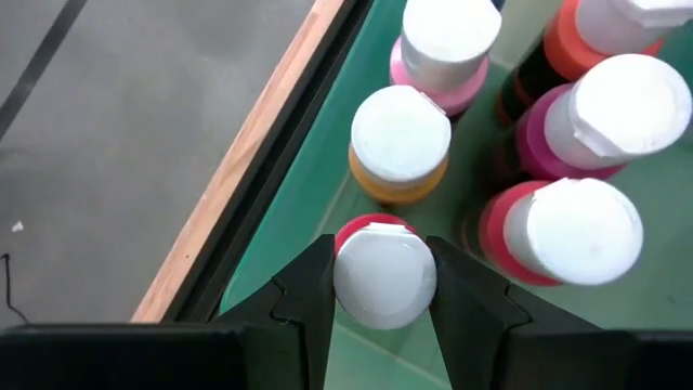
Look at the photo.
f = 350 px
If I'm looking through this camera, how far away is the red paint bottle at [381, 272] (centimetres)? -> roughly 9.2 centimeters
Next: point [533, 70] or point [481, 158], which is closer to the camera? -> point [533, 70]
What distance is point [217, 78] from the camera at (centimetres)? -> roughly 116.5 centimeters
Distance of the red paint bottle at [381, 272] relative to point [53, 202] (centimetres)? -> roughly 147.2 centimeters
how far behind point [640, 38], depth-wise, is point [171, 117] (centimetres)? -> roughly 106.0 centimeters
